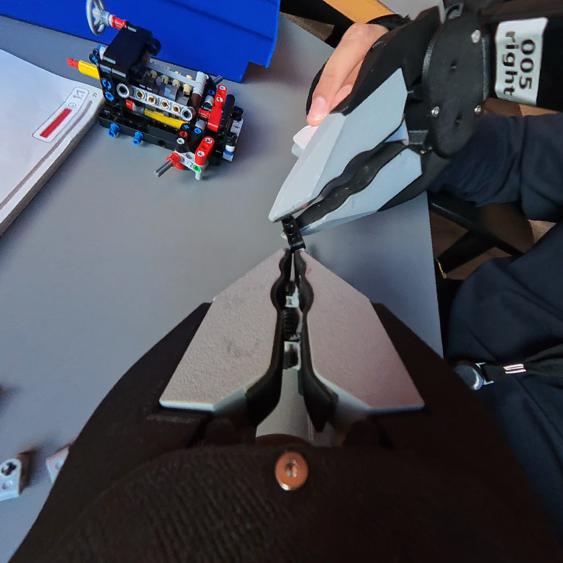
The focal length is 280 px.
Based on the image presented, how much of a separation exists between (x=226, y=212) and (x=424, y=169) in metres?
0.145

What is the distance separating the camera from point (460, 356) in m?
0.276

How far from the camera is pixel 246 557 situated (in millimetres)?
41

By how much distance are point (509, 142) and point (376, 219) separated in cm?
19.5

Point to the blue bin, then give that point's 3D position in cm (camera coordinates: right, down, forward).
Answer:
(143, 1), at (-10.4, -21.3, 21.2)

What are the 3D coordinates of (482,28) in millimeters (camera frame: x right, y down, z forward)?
(111, -140, 145)

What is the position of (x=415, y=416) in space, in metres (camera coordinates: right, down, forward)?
(0.031, 0.030, 0.061)

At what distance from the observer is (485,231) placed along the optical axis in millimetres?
409

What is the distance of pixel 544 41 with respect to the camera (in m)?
0.124

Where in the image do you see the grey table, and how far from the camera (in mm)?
[125,251], 181 mm

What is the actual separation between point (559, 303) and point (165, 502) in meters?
0.332

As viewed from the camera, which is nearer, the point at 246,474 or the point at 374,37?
the point at 246,474

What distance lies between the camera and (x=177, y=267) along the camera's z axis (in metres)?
0.190

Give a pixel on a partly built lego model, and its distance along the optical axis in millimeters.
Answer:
[164, 108], 199 millimeters

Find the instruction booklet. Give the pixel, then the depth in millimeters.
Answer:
[18,126], 182 millimeters

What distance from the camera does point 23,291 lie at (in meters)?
0.154

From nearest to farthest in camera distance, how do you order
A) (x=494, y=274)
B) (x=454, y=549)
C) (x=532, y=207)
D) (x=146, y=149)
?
(x=454, y=549)
(x=146, y=149)
(x=494, y=274)
(x=532, y=207)

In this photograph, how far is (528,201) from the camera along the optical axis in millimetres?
326

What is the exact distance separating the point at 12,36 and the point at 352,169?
10.49 inches

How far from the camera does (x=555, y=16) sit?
0.381 ft

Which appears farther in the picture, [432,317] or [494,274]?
[494,274]
